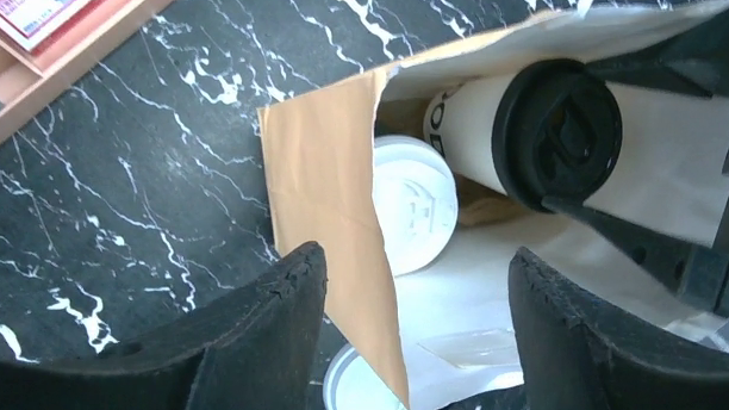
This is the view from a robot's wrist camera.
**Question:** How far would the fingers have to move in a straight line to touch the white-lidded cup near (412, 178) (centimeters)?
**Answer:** 15.3 cm.

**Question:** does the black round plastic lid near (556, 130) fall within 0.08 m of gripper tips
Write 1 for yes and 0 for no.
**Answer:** 0

